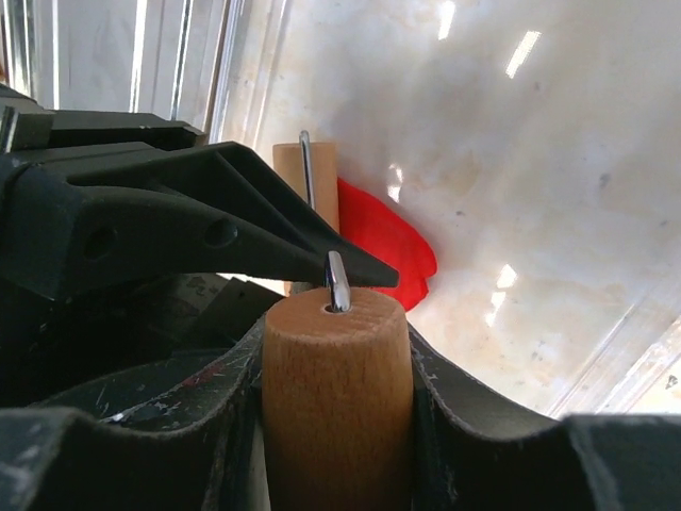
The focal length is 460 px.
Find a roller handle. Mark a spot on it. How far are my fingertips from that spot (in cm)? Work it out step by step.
Where the fingertips would meet: pixel (340, 322), depth ≈ 14.9 cm
Roller handle: pixel (333, 340), depth ≈ 8.6 cm
Ahead = object depth - fingertip depth = 8.6 - 14.9 = -6.3 cm
Right of the fingertips ≈ 0.0 cm
Down from the fingertips ≈ -0.5 cm
Distance = sqrt(ahead^2 + right^2 + down^2) = sqrt((-6.3)^2 + 0.0^2 + (-0.5)^2) = 6.3 cm
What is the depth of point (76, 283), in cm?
8.7
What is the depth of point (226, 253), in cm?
12.1
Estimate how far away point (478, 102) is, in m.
0.19
